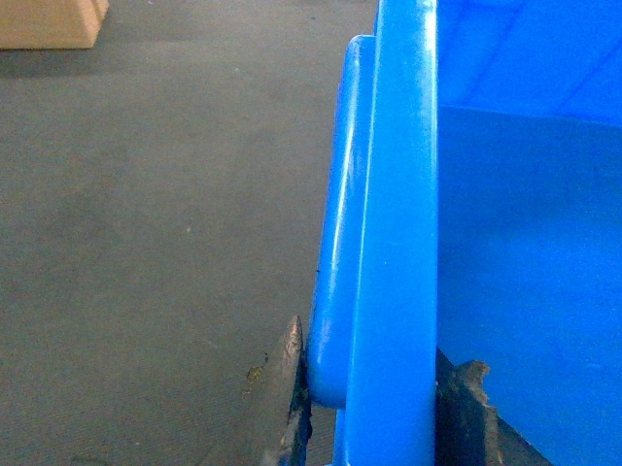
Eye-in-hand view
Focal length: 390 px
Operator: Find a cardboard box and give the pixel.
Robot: <50, 22>
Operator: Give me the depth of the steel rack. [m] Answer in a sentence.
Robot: The camera can't see the steel rack from here.
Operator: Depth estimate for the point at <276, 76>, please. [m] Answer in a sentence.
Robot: The distance from the camera to the point at <276, 76> is 0.71 meters.
